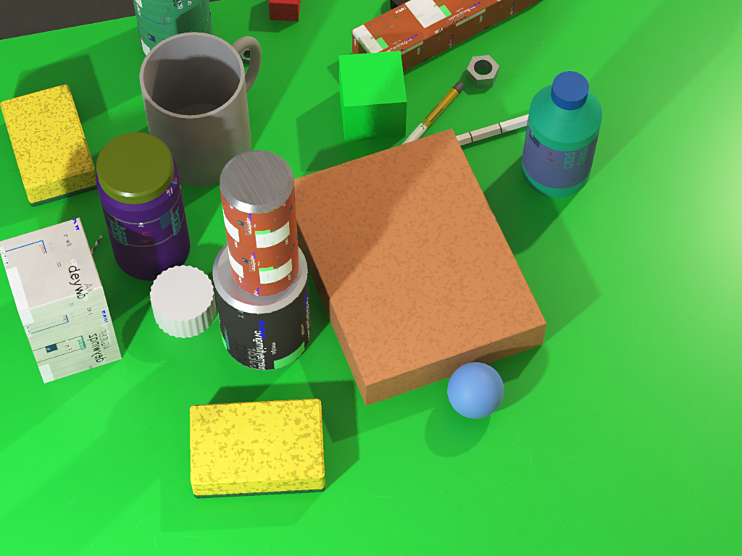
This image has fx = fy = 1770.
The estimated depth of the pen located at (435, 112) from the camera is 5.2 feet.
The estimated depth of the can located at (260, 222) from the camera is 4.1 feet.
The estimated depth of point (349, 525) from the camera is 4.6 feet.
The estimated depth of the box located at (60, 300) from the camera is 4.4 feet.
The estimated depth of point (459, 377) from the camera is 4.6 feet.
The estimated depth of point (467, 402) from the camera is 4.6 feet.
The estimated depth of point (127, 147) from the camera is 4.6 feet.
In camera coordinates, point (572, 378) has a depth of 4.8 feet.
